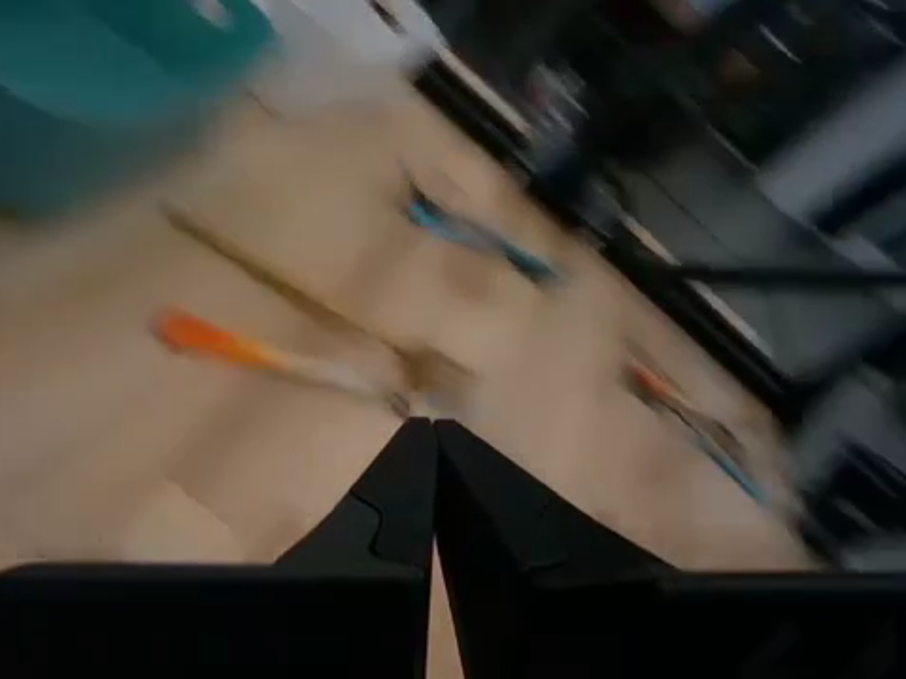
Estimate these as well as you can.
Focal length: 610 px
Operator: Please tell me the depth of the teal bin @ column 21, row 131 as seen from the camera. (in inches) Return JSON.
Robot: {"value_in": 9.3}
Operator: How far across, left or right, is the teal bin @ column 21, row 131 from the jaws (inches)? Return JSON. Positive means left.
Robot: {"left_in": 6.0}
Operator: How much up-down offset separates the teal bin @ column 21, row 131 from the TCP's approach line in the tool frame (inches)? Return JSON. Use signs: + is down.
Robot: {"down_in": -2.1}
